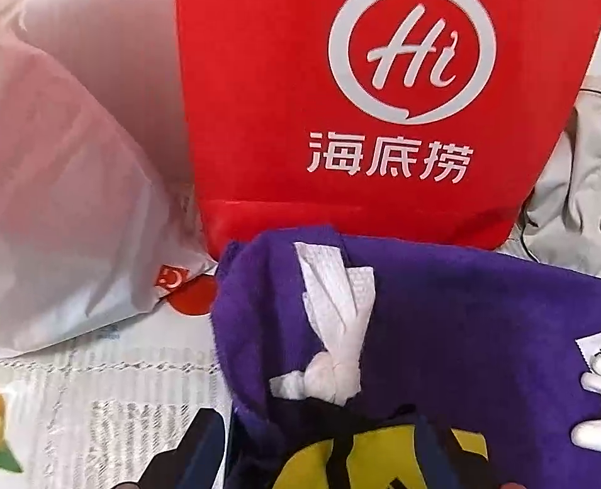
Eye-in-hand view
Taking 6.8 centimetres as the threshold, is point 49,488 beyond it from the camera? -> Yes
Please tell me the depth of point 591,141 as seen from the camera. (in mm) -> 233
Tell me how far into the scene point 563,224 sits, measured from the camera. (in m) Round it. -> 0.26
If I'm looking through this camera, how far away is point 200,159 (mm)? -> 213
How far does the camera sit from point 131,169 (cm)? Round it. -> 20
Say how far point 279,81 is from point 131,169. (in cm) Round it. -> 9
